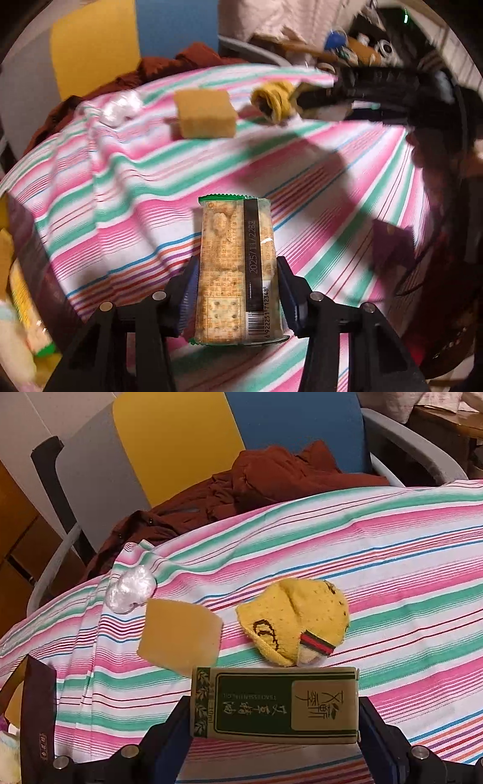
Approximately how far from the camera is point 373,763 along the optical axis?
0.067 m

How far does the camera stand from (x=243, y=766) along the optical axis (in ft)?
0.483

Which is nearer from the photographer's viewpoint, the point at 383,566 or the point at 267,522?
the point at 383,566

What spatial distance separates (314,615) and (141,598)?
0.217 meters

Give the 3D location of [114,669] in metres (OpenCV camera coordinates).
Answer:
(-0.142, 0.083, 0.248)

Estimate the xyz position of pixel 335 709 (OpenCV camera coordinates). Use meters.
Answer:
(0.035, 0.045, 0.084)

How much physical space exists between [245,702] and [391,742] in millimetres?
59

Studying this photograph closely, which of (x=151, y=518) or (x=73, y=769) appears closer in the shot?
(x=73, y=769)

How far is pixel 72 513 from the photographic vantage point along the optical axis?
975mm

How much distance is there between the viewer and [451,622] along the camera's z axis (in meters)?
0.153

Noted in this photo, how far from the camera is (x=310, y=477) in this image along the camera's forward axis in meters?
0.320

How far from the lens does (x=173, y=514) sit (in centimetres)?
68.0

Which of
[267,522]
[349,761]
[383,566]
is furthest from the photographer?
[267,522]

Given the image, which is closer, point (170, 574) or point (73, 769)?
point (73, 769)

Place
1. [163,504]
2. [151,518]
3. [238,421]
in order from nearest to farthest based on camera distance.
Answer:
[151,518] < [238,421] < [163,504]

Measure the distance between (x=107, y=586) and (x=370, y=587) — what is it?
332 millimetres

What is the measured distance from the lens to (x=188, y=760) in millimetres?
163

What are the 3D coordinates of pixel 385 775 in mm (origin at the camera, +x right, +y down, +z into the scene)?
(45, 59, 56)

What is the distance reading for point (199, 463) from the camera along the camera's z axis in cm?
75.3

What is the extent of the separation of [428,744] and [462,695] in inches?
1.76

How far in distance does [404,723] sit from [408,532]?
0.189m

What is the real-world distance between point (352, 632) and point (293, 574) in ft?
0.268

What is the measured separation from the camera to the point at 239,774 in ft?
0.472
